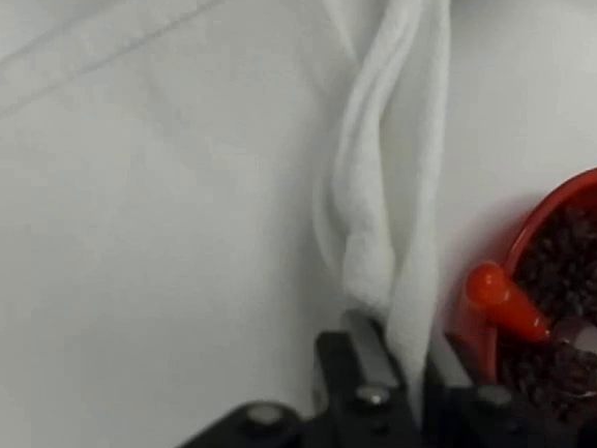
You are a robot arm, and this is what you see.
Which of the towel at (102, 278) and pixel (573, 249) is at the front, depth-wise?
towel at (102, 278)

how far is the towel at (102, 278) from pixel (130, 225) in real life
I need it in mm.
17

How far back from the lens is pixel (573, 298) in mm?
424

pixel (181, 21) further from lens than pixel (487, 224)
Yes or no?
No

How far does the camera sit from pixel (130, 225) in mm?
191

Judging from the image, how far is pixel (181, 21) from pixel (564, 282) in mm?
301

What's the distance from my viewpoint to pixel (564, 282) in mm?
419

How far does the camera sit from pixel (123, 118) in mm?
190

